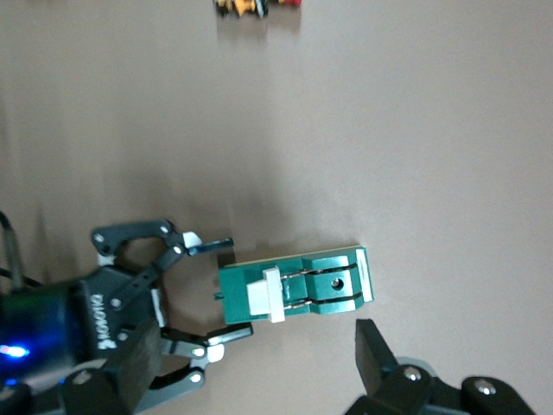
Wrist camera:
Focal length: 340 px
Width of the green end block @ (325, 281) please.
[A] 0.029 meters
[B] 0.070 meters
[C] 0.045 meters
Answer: C
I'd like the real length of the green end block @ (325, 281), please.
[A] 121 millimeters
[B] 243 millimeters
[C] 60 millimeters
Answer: A
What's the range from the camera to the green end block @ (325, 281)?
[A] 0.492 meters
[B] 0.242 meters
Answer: B
